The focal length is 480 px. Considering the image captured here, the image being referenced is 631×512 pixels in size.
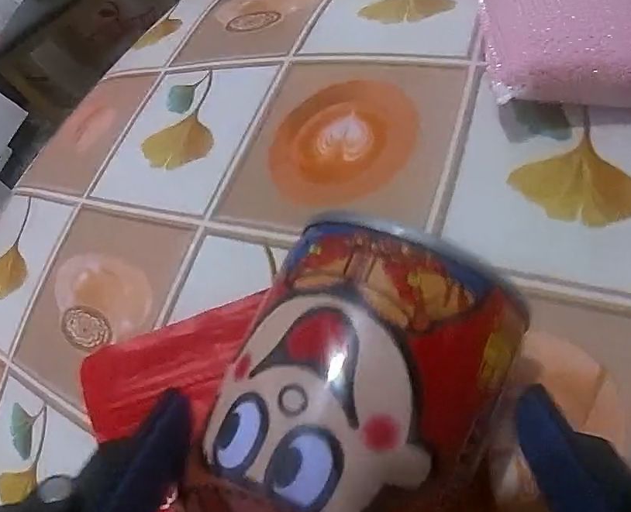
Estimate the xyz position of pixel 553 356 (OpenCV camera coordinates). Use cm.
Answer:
(7.5, 3.2, 13.5)

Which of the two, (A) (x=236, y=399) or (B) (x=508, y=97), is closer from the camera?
(A) (x=236, y=399)

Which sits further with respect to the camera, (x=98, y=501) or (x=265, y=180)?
(x=265, y=180)

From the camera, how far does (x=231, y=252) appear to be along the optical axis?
0.644 feet

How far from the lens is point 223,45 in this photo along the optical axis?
271 mm

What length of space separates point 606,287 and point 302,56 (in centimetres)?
18.6

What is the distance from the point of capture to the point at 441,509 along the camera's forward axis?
3.59 inches

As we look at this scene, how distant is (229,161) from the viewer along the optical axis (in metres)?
0.221

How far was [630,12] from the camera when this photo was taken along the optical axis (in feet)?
0.460

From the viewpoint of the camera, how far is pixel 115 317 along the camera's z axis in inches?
8.02

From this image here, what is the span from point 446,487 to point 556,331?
0.074 m

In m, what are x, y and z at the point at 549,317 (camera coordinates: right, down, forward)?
(0.076, 0.020, 0.140)

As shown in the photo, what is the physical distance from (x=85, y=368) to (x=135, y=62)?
22.9 cm

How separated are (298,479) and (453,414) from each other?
3.3 centimetres

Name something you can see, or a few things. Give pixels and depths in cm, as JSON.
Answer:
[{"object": "red snack bag", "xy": [170, 356], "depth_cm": 16.6}, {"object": "red can", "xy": [355, 417], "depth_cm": 8.5}, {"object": "sponge", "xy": [587, 31], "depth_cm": 14.5}]

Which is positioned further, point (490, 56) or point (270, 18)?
point (270, 18)

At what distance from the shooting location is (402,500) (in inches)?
3.30

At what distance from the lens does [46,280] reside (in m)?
0.235
